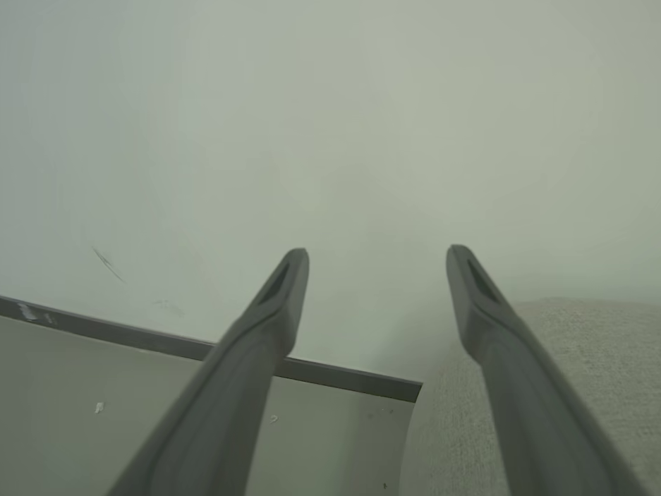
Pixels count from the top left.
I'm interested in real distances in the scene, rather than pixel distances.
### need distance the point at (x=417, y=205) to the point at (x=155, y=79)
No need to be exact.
11 inches

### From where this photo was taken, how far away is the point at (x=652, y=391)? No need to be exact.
6 inches

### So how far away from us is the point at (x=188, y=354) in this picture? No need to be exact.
23 inches

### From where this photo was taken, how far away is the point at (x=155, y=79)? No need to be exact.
14 inches

